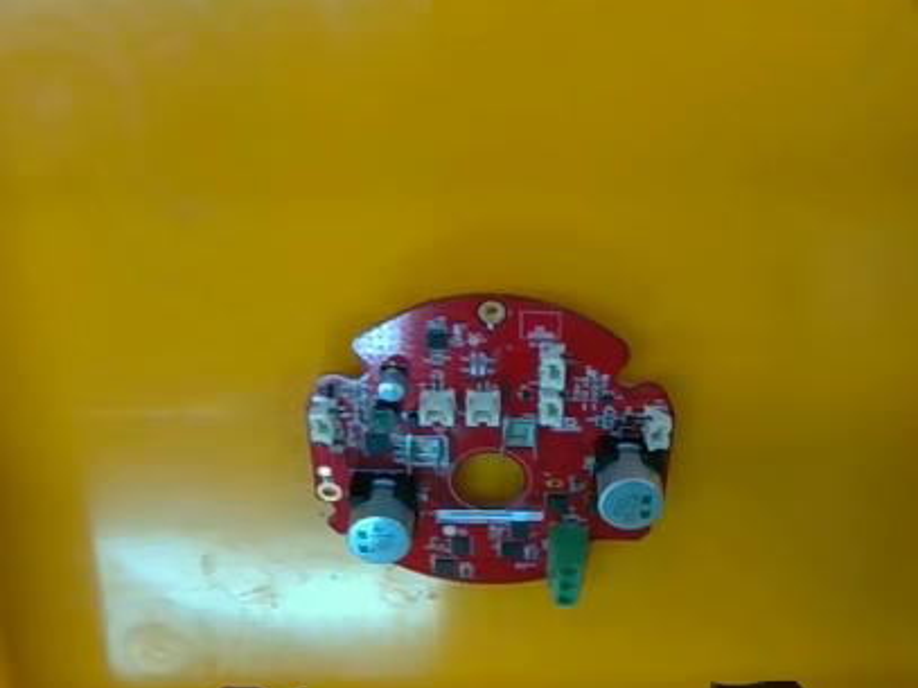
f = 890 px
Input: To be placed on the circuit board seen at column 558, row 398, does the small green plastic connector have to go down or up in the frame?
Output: Up.
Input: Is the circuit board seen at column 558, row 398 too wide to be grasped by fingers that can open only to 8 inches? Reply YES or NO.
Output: NO.
